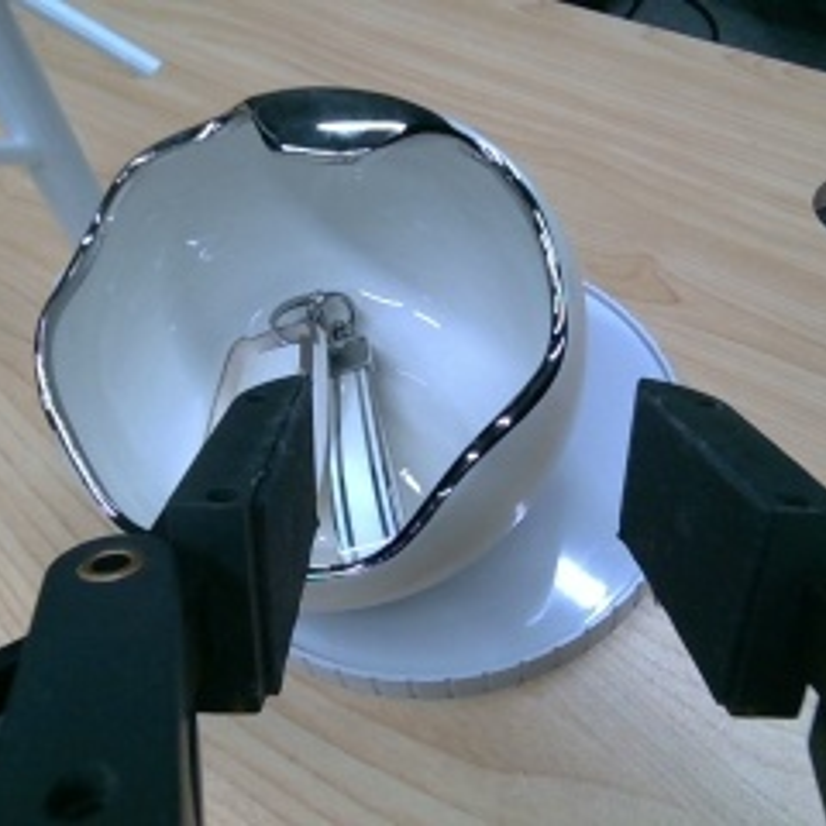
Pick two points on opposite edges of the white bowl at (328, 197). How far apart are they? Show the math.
Actual span ~ 13.5 cm
Edge pixels: (87, 237), (561, 443)
Span in pixels = sqrt((561 - 87)**2 + (443 - 237)**2) = 517 px
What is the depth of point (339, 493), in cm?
19.8
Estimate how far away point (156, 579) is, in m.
0.066
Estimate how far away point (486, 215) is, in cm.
18.8
